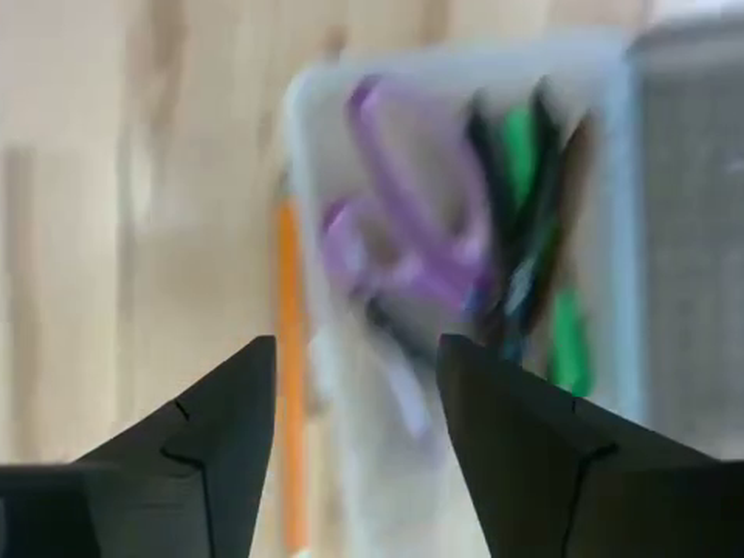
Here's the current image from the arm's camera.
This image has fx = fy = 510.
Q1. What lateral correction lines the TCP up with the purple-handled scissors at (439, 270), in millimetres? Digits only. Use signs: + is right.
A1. +38

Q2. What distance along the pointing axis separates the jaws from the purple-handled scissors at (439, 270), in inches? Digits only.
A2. 4.0

